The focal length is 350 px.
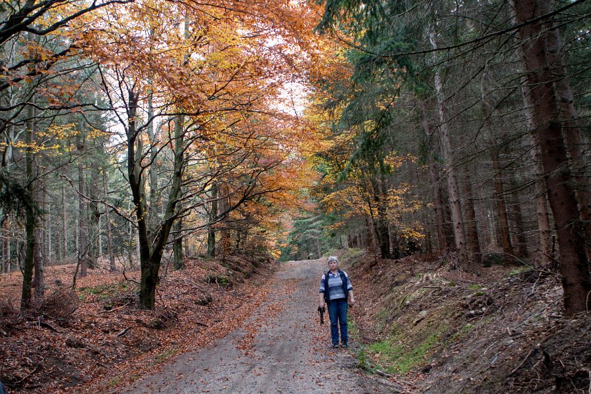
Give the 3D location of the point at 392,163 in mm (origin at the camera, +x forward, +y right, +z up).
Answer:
(13570, 3728, 1276)

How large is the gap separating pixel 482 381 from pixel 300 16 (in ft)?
25.2

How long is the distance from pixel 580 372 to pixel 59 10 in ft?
34.6

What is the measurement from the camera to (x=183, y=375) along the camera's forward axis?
6.51 m

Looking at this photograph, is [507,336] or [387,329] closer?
[507,336]

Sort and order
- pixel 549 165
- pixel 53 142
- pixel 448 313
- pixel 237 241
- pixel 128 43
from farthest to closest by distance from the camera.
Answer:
pixel 237 241 → pixel 53 142 → pixel 448 313 → pixel 128 43 → pixel 549 165

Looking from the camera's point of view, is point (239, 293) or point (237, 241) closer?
point (239, 293)

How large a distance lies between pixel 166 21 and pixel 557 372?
971 centimetres

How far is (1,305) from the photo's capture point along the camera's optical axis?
328 inches

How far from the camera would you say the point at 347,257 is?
2692cm

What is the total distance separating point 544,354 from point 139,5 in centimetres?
914

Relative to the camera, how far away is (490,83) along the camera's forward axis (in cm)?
535

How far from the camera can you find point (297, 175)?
16.4m

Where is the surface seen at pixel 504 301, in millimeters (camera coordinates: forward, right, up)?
(6438, 3819, -1912)

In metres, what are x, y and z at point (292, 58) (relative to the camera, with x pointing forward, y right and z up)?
(9.20, -0.08, 3.63)

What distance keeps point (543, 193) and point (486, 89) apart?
5.64 ft

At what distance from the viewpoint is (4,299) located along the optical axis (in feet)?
30.7

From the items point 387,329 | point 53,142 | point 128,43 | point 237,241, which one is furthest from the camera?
point 237,241

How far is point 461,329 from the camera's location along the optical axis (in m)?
6.46

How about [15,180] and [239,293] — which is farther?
[239,293]

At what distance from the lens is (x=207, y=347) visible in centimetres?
856

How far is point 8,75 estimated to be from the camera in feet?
18.1

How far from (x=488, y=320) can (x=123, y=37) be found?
8308mm
